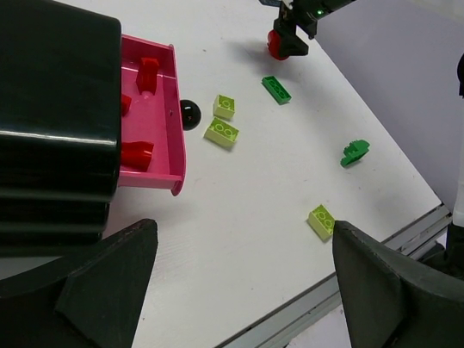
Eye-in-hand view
If I drag the small dark green lego at (x=358, y=147) straight toward the small green brick at (x=222, y=133), which way does it move in the image, right or left?

left

If the small dark green lego at (x=358, y=147) is dragged toward the small green brick at (x=222, y=133), which side of the small dark green lego at (x=358, y=147) trails, right or left?

right

